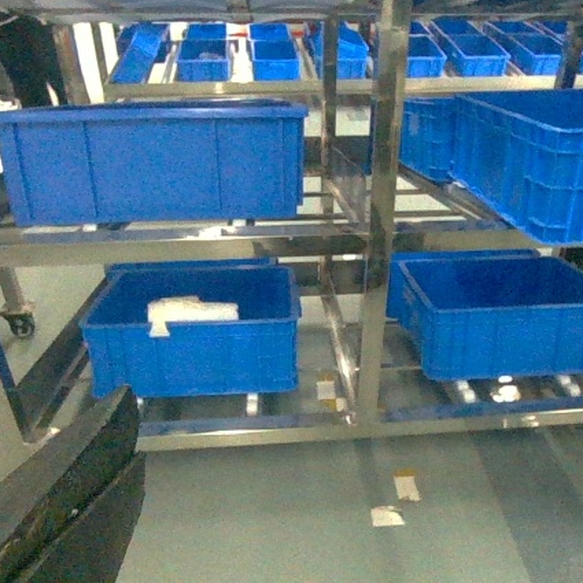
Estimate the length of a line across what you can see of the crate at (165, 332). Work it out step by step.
Real span ≈ 40.2 cm
Edges: (84, 336), (295, 327)
Span in pixels = √((295 − 84)² + (336 − 327)²) = 211 px
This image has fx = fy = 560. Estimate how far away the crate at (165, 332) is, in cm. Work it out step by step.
Depth = focal length × real span / span in pixels = 560 × 40.2 / 211 = 106.7 cm
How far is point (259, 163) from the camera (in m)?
0.851
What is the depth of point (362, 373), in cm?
99.4
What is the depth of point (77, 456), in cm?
8.0
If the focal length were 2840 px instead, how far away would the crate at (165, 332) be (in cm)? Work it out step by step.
Depth = focal length × real span / span in pixels = 2840 × 40.2 / 211 = 541.1 cm
